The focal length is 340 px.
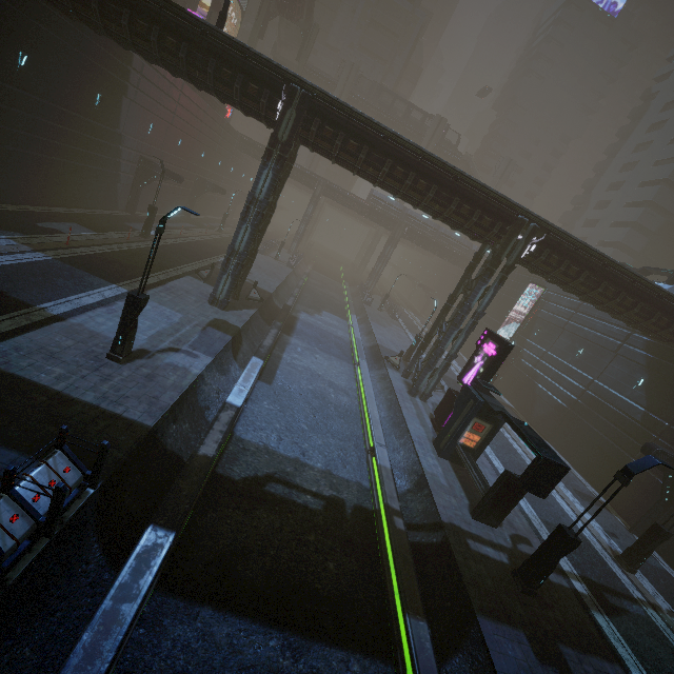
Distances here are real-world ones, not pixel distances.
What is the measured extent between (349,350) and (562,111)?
7691 cm

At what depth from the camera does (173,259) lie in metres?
23.9

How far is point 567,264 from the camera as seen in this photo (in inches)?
730

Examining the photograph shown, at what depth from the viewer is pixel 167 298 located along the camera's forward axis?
17.7 meters

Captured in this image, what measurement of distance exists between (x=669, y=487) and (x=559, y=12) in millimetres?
86860

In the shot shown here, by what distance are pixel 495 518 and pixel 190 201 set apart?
141 feet

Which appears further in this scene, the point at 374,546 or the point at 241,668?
the point at 374,546

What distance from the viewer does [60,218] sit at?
2080 centimetres

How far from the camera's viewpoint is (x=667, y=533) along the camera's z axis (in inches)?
551

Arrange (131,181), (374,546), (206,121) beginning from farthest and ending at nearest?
(206,121), (131,181), (374,546)

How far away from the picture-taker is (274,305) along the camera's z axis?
27.9 metres

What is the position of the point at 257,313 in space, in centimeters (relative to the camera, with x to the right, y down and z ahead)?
(-539, -161, 2286)

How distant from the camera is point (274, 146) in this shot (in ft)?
55.9

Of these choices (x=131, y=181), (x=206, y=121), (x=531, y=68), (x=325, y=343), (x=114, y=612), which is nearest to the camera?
(x=114, y=612)

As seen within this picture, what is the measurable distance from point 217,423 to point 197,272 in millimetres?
14958

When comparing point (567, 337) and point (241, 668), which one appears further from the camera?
point (567, 337)

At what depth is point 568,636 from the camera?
9.84 m

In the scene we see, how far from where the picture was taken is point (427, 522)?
12.2 m

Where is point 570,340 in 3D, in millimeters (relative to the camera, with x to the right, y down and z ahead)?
(20236, 320, 29234)

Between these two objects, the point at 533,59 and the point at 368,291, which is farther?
the point at 533,59

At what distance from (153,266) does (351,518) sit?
1834 cm

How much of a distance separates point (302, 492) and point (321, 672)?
4.79 m

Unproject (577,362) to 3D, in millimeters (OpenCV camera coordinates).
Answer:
(19670, 2109, 27547)
